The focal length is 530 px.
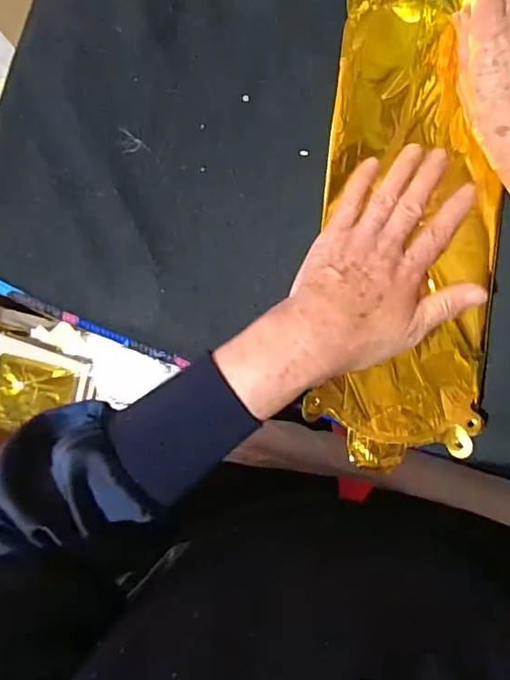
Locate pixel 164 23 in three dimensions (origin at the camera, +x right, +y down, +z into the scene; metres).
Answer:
(-0.071, -0.247, 0.395)

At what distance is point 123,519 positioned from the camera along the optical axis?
32.4 cm

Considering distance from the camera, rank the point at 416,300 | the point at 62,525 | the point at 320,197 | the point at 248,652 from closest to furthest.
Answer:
the point at 62,525 → the point at 416,300 → the point at 320,197 → the point at 248,652

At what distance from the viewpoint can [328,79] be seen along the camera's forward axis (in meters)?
0.384

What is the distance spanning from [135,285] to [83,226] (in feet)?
0.196

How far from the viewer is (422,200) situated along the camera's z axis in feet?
1.194

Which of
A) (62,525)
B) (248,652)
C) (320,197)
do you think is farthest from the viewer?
(248,652)

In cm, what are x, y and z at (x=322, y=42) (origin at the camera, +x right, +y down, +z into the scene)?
(5.2, -23.2, 38.5)

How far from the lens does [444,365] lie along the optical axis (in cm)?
37.0

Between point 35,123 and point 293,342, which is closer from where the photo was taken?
point 293,342

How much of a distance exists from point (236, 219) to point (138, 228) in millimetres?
72

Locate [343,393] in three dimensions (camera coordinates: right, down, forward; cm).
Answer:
(6.3, 3.6, 37.5)

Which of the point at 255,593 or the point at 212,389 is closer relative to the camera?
the point at 212,389

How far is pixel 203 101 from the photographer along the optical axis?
0.393m

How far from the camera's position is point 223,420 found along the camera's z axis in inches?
13.73

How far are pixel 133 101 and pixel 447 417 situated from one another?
32.7 centimetres

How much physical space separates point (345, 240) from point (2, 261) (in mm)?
248

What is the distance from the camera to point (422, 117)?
37.6 cm

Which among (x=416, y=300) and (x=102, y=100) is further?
(x=102, y=100)

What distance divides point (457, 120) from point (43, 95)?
317 mm

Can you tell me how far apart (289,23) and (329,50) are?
0.126ft

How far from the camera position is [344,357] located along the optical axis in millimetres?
337

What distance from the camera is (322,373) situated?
332 mm
